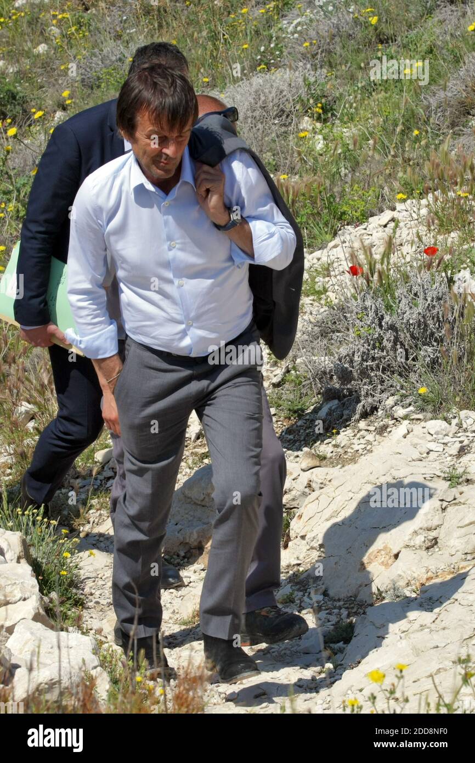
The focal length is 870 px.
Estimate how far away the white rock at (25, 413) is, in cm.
542.6
